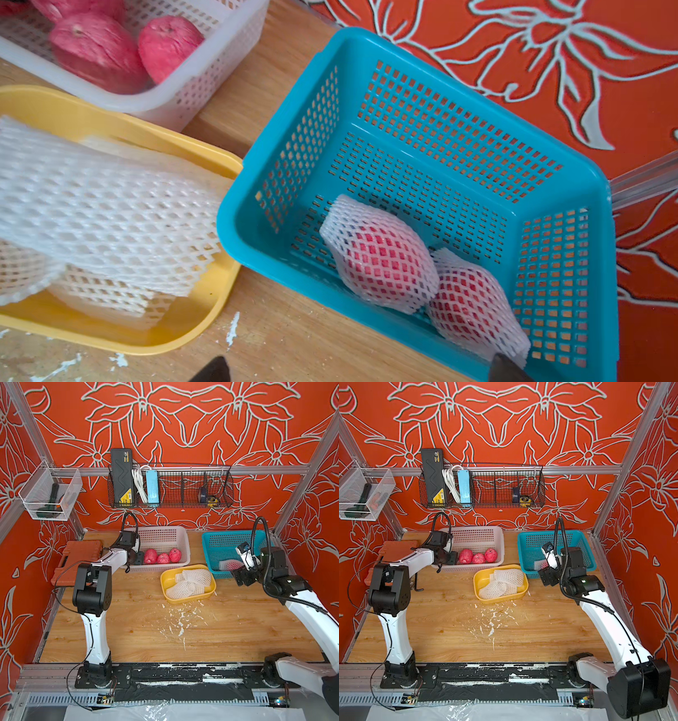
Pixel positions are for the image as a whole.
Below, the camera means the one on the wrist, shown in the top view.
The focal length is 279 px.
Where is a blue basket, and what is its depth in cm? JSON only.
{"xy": [444, 110], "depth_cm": 32.9}
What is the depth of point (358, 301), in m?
0.21
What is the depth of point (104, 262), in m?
0.18
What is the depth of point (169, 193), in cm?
20.0
